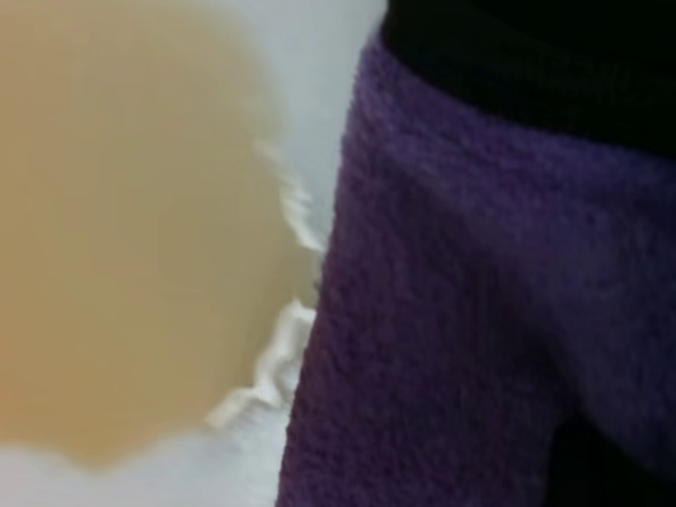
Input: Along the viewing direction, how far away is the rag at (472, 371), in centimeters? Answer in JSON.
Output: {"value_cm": 11.7}
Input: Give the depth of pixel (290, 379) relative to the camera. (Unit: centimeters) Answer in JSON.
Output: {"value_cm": 12.8}
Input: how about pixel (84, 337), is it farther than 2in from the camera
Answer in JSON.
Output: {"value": true}
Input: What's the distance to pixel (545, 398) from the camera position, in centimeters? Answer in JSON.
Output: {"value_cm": 11.7}
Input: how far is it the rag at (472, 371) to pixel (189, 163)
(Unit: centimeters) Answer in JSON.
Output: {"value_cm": 5.4}
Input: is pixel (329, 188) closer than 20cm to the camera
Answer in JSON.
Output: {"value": true}
